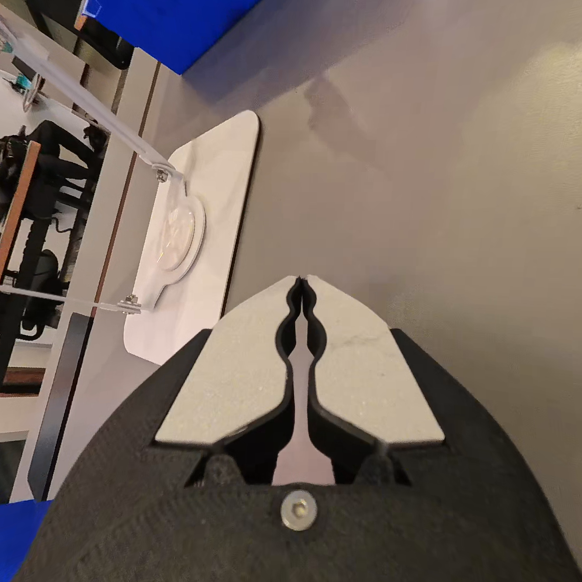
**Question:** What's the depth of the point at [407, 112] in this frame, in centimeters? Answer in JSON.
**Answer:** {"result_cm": 15.9}

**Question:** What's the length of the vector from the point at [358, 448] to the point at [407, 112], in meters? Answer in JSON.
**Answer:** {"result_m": 0.167}

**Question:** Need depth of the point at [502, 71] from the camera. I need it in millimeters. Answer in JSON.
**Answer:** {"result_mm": 132}

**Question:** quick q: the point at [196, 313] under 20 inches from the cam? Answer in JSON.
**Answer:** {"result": true}

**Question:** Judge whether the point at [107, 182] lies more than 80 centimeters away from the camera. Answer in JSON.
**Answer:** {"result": false}

